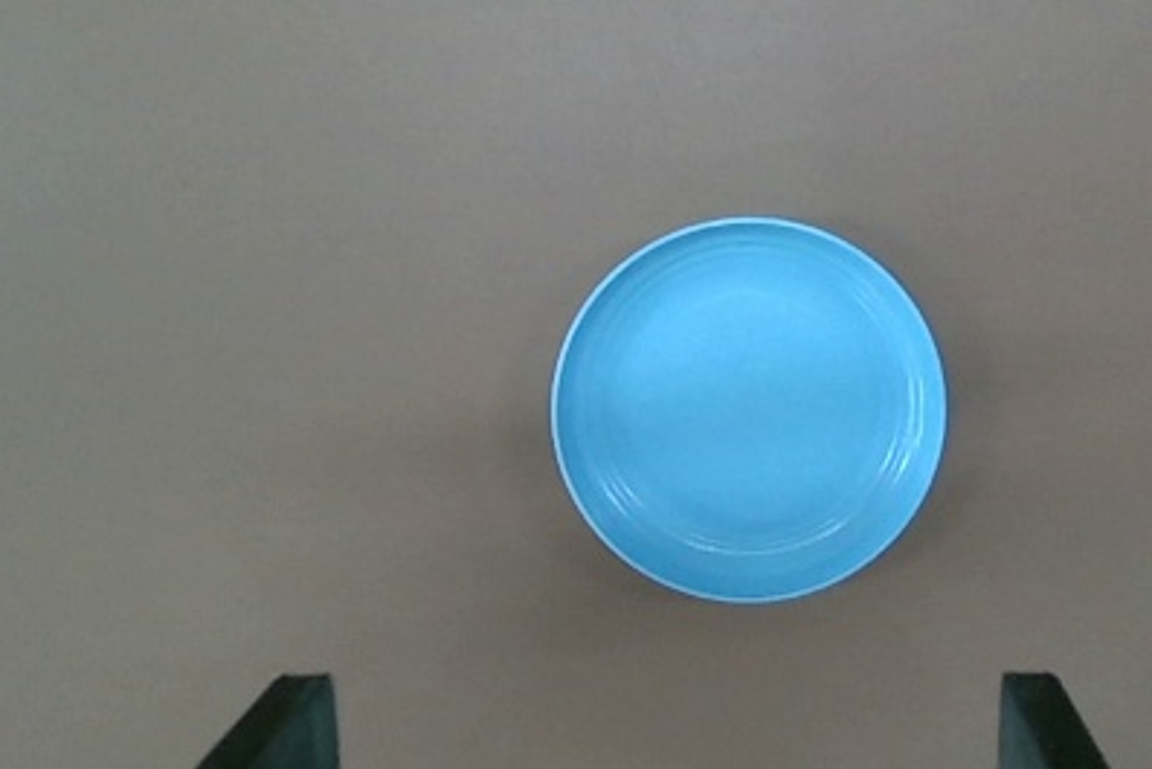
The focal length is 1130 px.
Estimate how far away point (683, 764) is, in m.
0.610
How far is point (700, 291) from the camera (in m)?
0.572
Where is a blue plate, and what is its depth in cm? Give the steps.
Location: (750, 393)
Edge pixels: (552, 410), (944, 410)
Span in the image = 944 - 552 = 392 px
Real span: about 19.6 cm
Distance = focal length * real span / span in the image = 1130 * 19.6 / 392 = 56.5 cm
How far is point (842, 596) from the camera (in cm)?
60.1
